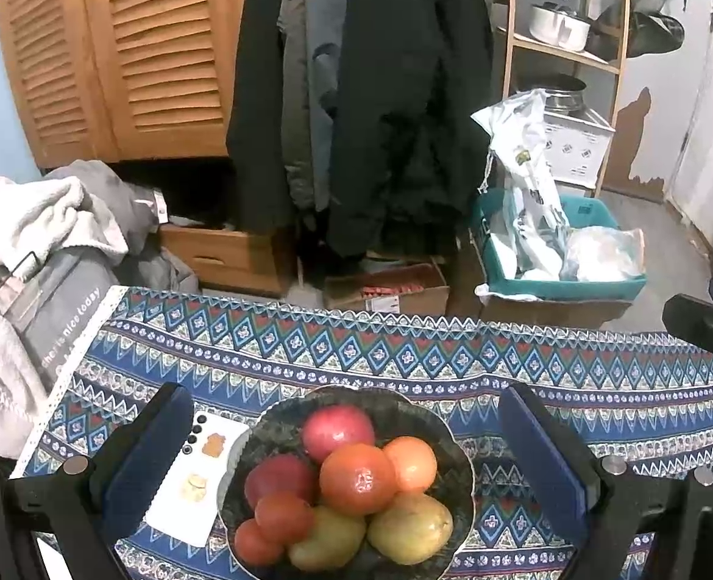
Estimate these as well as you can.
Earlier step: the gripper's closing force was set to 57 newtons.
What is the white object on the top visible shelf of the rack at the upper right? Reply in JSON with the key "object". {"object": "cooking pot"}
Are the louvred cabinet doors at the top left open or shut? The louvred cabinet doors are shut.
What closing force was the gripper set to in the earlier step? The gripper's closing force was set to 57 newtons.
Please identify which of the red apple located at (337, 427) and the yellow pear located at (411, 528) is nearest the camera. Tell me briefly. Looks like the yellow pear.
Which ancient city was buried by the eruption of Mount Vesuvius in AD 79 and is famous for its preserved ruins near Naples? The city was Pompeii.
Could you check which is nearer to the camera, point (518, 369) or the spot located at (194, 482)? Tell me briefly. Closer: the spot located at (194, 482)
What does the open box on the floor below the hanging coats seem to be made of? Cardboard
